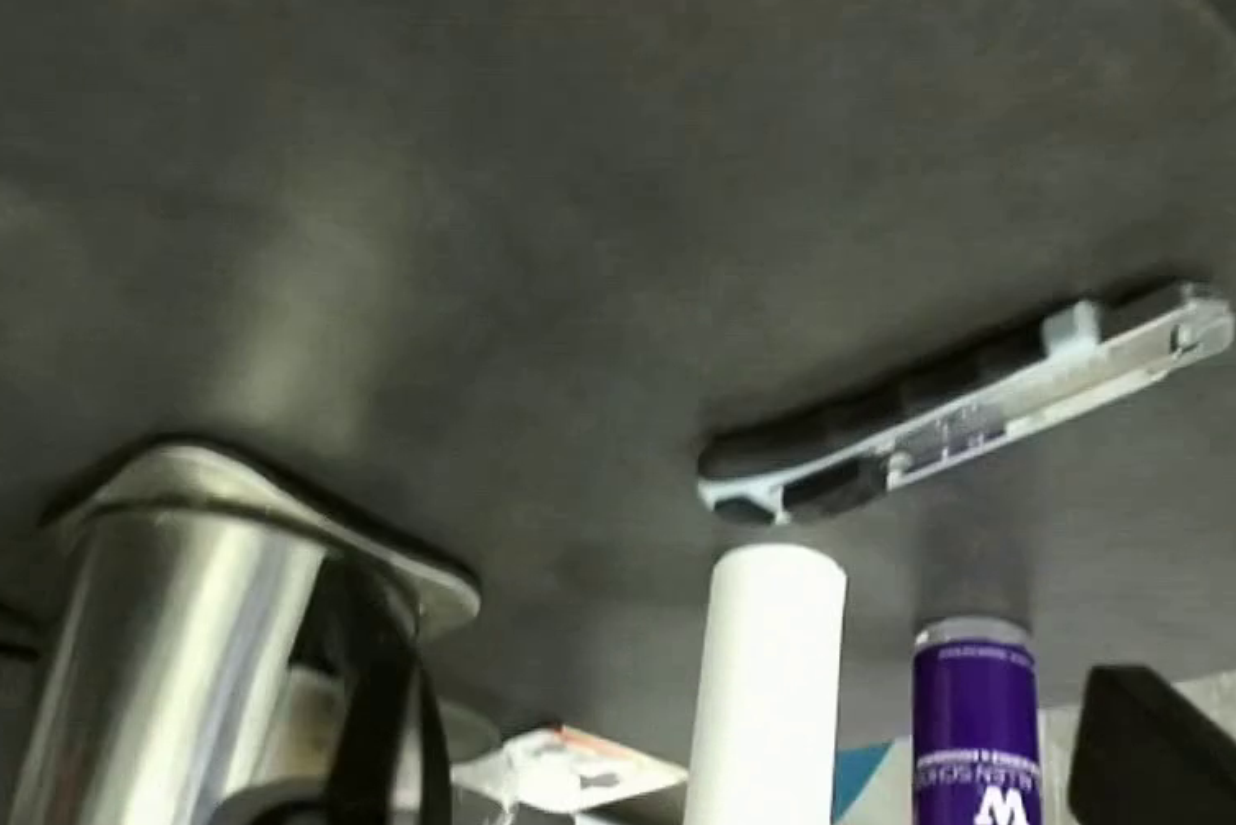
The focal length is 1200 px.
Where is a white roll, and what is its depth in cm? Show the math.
Location: (758, 820)
Opposite edges: (690, 768), (830, 782)
Apparent size = √((830 - 690)² + (782 - 768)²) = 141 px
Real size ≈ 5.1 cm
Depth = focal length · real size / apparent size = 1200 · 5.1 / 141 = 43.4 cm
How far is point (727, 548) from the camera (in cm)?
46.3
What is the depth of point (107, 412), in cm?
43.5
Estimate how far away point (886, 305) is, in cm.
32.9
